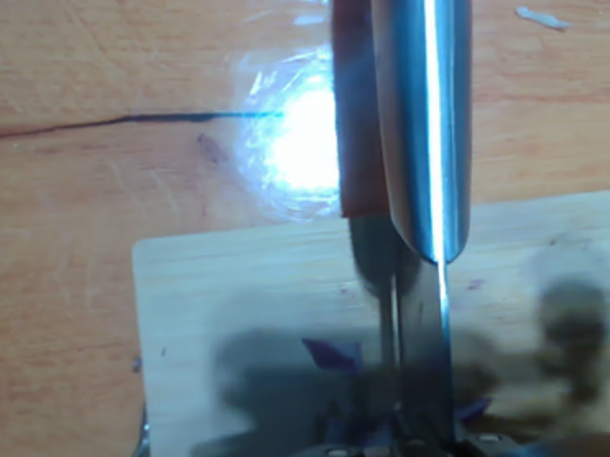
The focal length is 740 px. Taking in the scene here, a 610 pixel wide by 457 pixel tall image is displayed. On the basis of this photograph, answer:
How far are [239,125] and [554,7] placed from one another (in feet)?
0.41

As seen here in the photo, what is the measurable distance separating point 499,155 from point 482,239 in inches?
1.47

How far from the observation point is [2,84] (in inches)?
11.03

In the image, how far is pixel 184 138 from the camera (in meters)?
0.28

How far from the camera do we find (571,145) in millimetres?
284

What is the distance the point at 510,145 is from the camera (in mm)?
283

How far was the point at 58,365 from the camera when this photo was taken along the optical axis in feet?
0.91

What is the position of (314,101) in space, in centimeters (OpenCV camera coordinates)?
(0.4, -4.8, 28.2)

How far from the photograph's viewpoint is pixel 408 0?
16.9 centimetres

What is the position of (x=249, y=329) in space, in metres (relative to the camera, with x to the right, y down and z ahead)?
(-0.020, 0.036, 0.263)

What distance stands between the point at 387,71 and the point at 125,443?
17.9 cm

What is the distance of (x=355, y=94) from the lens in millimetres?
282

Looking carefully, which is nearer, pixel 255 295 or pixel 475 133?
pixel 255 295

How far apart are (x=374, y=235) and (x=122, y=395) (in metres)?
0.11

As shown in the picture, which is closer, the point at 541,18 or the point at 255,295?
the point at 255,295

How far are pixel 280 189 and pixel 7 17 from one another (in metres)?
0.12

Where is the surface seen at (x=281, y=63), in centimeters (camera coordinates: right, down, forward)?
(-0.9, -6.2, 28.2)

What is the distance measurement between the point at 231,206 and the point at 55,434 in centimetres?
10.9

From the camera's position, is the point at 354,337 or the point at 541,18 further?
the point at 541,18

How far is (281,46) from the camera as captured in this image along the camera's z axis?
282 mm

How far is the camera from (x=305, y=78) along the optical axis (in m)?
0.28
